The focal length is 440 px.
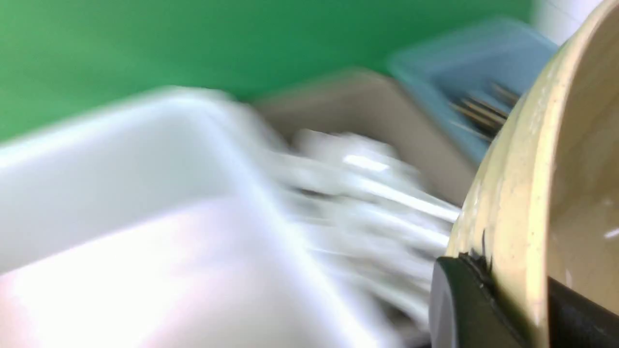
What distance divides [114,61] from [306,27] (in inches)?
9.01

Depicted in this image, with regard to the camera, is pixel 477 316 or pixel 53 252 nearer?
pixel 477 316

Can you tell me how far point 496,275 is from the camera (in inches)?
3.88

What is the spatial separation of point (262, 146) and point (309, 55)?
0.170 m

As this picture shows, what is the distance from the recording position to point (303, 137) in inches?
22.57

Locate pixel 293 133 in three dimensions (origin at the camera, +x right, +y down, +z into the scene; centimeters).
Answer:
(-2.5, -6.2, 58.9)

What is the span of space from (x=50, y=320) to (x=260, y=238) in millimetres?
242

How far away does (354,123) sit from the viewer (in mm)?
613

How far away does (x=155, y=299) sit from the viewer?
486mm

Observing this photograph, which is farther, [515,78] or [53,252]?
[515,78]

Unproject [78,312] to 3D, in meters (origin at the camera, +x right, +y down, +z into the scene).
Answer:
(-0.254, 0.145, 0.478)

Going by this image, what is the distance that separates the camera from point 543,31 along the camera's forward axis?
693 millimetres

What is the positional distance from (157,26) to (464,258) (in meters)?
0.470

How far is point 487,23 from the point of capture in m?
0.660

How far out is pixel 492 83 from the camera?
26.65 inches

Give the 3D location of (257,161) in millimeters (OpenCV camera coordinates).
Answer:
(-59, -20, 482)

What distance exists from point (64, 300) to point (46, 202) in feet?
0.366

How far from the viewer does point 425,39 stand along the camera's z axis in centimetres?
63.4

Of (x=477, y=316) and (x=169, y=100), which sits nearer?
(x=477, y=316)

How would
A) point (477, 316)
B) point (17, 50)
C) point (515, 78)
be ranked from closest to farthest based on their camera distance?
point (477, 316)
point (17, 50)
point (515, 78)

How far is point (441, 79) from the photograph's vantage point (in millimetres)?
622

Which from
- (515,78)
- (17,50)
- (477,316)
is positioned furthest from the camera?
(515,78)

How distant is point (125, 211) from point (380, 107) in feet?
1.187
